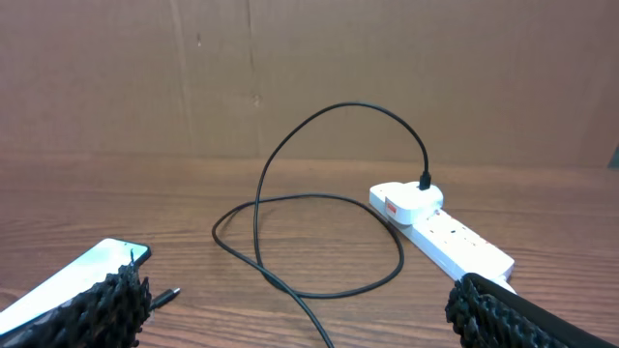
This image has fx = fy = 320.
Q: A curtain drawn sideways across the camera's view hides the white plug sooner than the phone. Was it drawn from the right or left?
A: Right.
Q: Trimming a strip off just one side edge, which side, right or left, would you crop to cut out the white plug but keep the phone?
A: Right.
